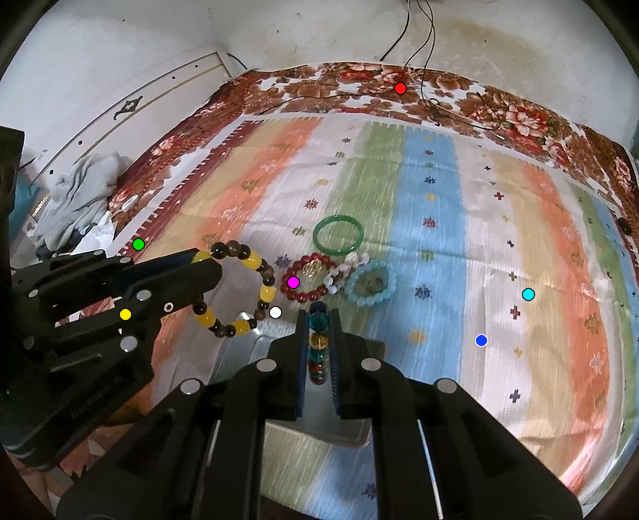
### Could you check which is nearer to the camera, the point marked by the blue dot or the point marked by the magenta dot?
The point marked by the blue dot

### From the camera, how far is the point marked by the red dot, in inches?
About 26.8 in

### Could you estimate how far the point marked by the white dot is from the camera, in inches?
About 11.5 in

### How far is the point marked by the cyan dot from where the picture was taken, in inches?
About 10.0 in

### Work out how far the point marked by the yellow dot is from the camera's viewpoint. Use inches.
About 2.8 in

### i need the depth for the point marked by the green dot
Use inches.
About 15.3 in

